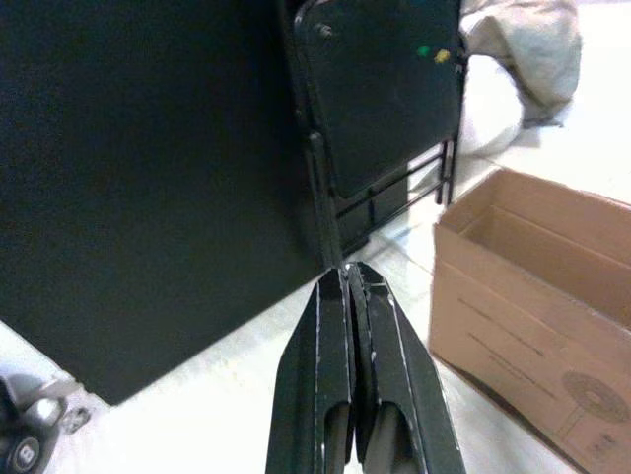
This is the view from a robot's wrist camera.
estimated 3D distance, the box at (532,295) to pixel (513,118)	931 mm
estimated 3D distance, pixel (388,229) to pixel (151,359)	726 mm
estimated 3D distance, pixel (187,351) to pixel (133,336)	155 mm
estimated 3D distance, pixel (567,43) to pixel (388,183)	785 mm
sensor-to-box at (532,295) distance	514 mm
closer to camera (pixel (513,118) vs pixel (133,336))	pixel (133,336)
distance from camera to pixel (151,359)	891 mm
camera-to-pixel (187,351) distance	947 mm
